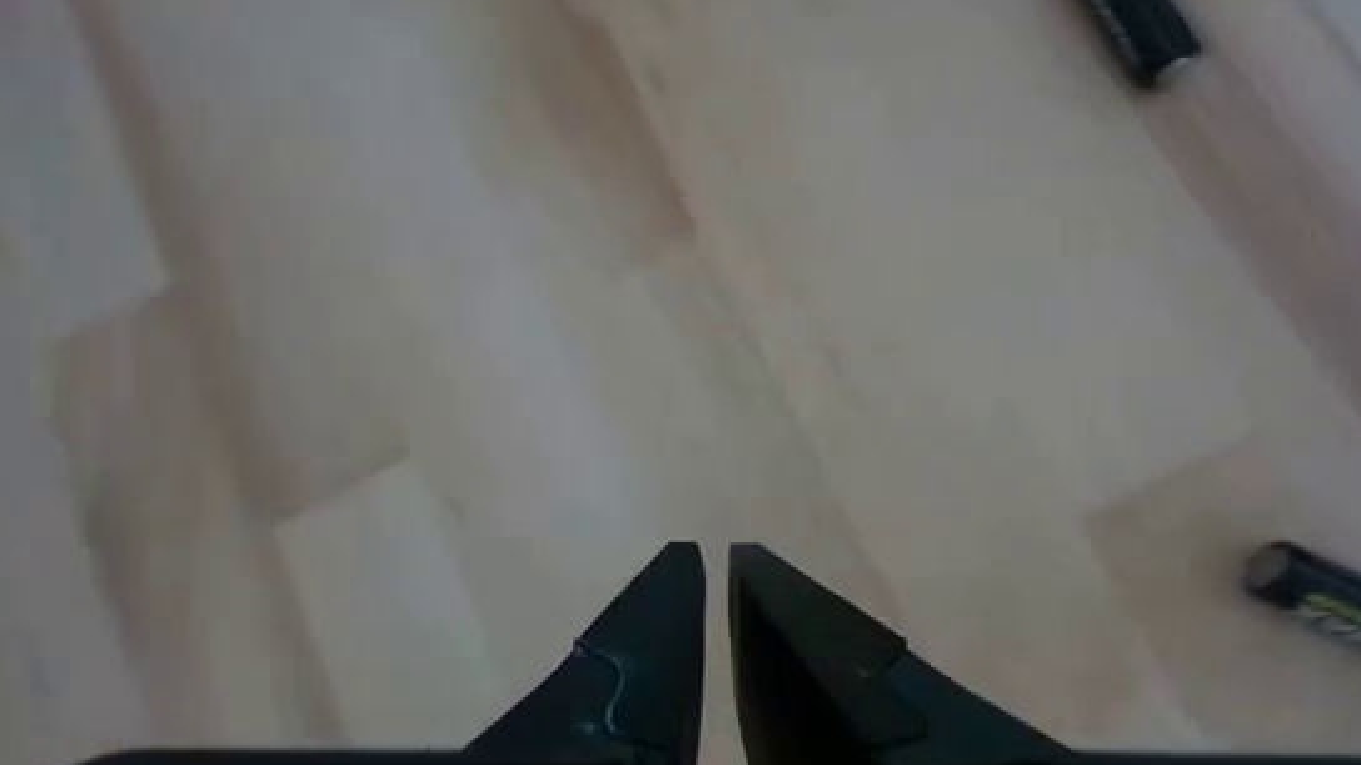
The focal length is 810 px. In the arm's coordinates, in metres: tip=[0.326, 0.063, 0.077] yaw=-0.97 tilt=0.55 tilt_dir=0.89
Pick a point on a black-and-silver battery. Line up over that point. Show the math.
Black-and-silver battery: at (1144, 26)
Going straight down, the gripper lands at: (744, 569)
Gap right in the image ≈ 0.098 m
Gap up in the image ≈ 0.127 m
Image right, in the arm's axes = (cos(yaw), sin(yaw)) = (cos(-0.97), sin(-0.97)) = (0.565, -0.825)
Image up, in the arm's axes = (-sin(yaw), cos(yaw)) = (0.825, 0.565)
Move = gap right × image right + gap up × image up = 0.098 × (0.565, -0.825) + 0.127 × (0.825, 0.565) = (0.160, -0.009) m
Goal = tip + move = (0.326, 0.063) + (0.160, -0.009) = (0.486, 0.054) m
Distance to move = √(0.160² + (-0.009)²) = 0.160 m
Lined up before moving (within 0.02 m)? 0.160 ≥ 0.02, so no
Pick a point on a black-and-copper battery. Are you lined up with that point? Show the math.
Black-and-copper battery: at (1357, 606)
Going straight down, the gripper lands at: (744, 569)
Gap right in the image ≈ 0.124 m
Gap up in the image ≈ -0.007 m
Image right, in the arm's axes = (cos(yaw), sin(yaw)) = (cos(-0.97), sin(-0.97)) = (0.565, -0.825)
Image up, in the arm's axes = (-sin(yaw), cos(yaw)) = (0.825, 0.565)
Move = gap right × image right + gap up × image up = 0.124 × (0.565, -0.825) + (-0.007) × (0.825, 0.565) = (0.064, -0.106) m
Goal = tip + move = (0.326, 0.063) + (0.064, -0.106) = (0.390, -0.043) m
Distance to move = √(0.064² + (-0.106)²) = 0.124 m
Lined up (within 0.02 m)? 0.124 ≥ 0.02, so no
